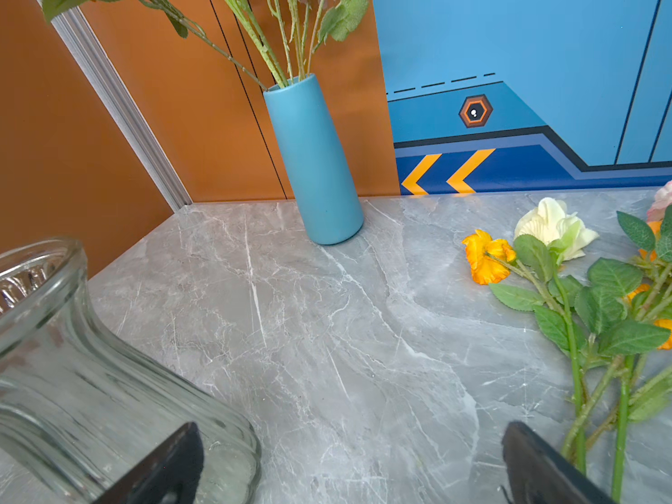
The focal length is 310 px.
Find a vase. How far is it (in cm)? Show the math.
Pixel: (309, 144)
Edges: (286, 170), (343, 151)
Size in pixels = √((343 − 286)² + (170 − 151)²) = 60 px
Actual size ≈ 8.4 cm
Depth = focal length × actual size / size in pixels = 310 × 8.4 / 60 = 43.4 cm
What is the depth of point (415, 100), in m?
0.484
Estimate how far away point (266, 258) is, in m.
0.510
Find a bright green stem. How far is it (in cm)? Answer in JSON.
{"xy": [629, 361], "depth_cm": 23.7}
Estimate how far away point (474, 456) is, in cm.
23.2
